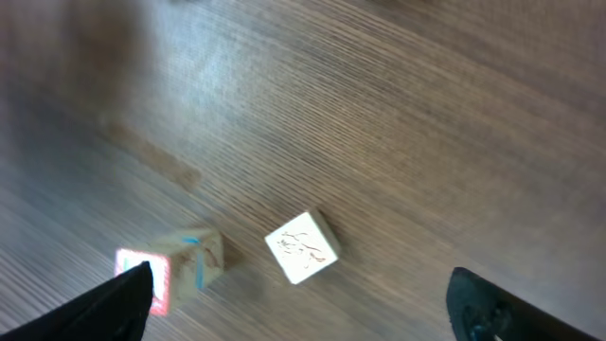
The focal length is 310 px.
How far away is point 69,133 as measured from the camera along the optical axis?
229mm

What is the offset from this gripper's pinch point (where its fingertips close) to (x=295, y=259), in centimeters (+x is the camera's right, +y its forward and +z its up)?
(-0.2, 7.3, -1.4)

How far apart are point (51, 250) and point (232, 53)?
0.202 meters

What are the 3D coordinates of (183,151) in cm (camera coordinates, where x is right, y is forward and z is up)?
(-8.1, 21.2, 1.3)

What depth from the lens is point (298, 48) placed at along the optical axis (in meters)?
0.198

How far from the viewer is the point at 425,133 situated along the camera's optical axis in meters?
0.184

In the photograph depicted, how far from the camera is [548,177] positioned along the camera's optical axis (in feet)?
0.566

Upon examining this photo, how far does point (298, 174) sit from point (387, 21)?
0.361 ft

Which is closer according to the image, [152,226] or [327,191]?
[327,191]

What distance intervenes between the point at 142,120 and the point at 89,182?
63mm

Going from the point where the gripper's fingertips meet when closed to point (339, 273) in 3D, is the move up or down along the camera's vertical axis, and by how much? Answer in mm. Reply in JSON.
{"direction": "down", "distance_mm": 30}

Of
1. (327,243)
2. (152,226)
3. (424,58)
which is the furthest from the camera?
(152,226)

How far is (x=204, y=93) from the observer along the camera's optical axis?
8.26 inches

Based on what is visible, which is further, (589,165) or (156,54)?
(156,54)

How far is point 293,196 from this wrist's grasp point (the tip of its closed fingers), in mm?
105

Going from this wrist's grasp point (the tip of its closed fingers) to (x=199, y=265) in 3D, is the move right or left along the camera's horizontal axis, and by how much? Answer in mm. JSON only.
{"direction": "left", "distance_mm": 57}

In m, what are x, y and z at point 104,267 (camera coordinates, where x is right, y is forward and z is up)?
(-0.143, 0.223, -0.072)

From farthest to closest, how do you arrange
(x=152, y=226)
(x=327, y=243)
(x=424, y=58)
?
(x=152, y=226) → (x=424, y=58) → (x=327, y=243)

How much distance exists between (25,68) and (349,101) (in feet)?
0.825

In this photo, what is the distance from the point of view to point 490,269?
0.583 feet

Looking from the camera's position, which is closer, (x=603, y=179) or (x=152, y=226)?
(x=603, y=179)

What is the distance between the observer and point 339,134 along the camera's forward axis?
0.194 m

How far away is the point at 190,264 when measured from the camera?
0.165m

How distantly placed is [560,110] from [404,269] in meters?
0.127

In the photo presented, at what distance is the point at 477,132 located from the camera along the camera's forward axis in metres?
0.179

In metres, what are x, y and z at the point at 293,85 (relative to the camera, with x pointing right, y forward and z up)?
(-0.004, 0.199, 0.055)
